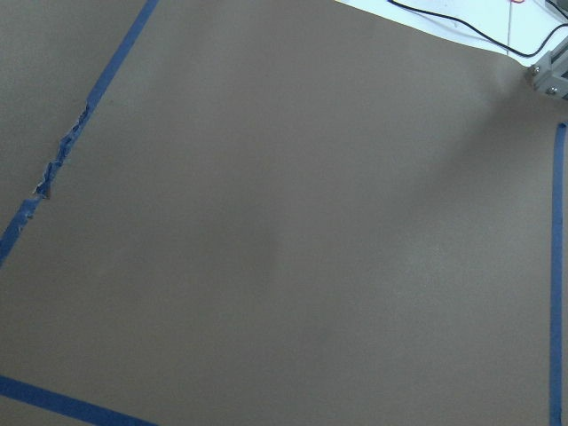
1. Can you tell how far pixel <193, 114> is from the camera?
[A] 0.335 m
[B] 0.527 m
A
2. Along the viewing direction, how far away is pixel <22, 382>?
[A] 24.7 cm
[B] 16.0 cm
A
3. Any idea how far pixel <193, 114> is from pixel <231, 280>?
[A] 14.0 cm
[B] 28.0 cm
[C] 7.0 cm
A
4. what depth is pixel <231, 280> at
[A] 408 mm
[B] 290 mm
B
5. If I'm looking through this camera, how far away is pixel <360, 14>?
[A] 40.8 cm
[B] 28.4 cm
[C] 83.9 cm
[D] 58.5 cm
A
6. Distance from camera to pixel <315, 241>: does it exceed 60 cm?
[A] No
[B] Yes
A
